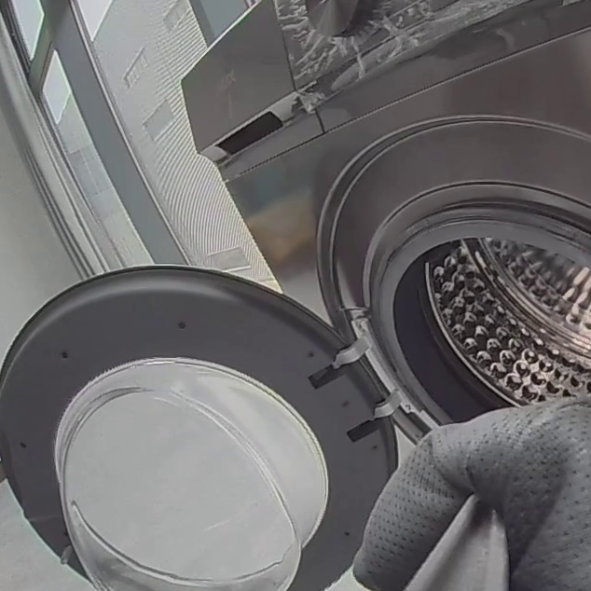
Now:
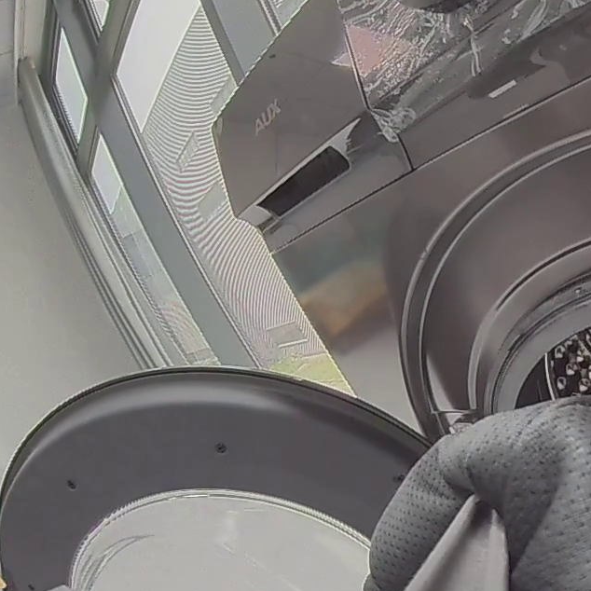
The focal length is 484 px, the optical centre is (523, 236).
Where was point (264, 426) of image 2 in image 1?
[214, 310]
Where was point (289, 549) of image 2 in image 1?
[229, 404]
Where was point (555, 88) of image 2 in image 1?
[414, 89]
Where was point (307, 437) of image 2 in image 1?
[246, 320]
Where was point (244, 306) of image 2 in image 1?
[190, 223]
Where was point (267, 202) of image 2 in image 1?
[223, 144]
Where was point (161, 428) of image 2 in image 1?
[139, 312]
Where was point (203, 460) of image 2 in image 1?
[169, 336]
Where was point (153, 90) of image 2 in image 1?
[107, 6]
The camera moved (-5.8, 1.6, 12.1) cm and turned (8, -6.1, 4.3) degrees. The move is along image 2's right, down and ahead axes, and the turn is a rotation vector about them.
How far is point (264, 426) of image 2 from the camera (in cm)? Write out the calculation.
In image 1: (214, 310)
Lens distortion: too large to triangulate
Estimated depth ≈ 29.4 cm
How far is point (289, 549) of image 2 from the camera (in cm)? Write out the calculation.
In image 1: (229, 404)
Lens distortion: too large to triangulate
Estimated depth ≈ 28.1 cm
